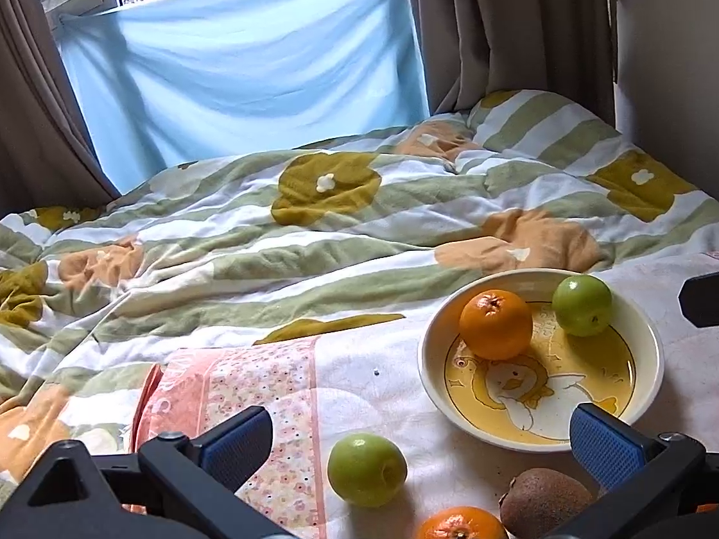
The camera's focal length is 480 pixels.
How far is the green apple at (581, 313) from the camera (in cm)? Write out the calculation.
Physical span ≈ 5.4 cm
Edge pixels: (580, 337), (583, 275)
Span in pixels = √((583 − 580)² + (337 − 275)²) = 62 px
Depth = focal length × physical span / span in pixels = 480 × 5.4 / 62 = 41.8 cm
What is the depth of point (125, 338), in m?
0.819
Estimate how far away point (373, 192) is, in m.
0.969
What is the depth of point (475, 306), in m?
0.396
